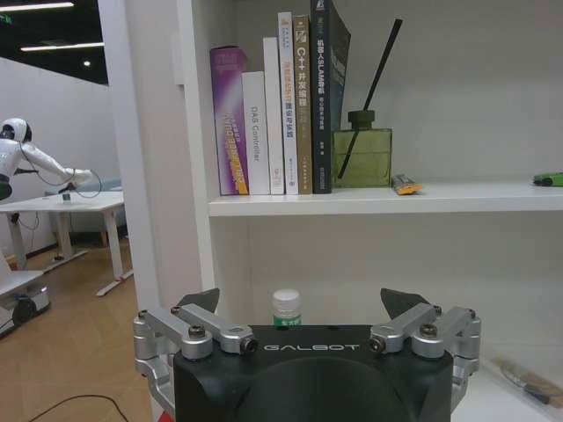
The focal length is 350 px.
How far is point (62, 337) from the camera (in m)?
2.211
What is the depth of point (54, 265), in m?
3.456
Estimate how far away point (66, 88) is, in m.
4.209
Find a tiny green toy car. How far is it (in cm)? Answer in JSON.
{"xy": [546, 179], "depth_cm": 47.3}
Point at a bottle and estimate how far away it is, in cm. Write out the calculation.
Location: (286, 301)
Edge pixels: (274, 307), (299, 307)
Apparent size = 299 - 274 = 25 px
Actual size ≈ 3.7 cm
Distance = focal length × actual size / apparent size = 350 × 3.7 / 25 = 51.8 cm
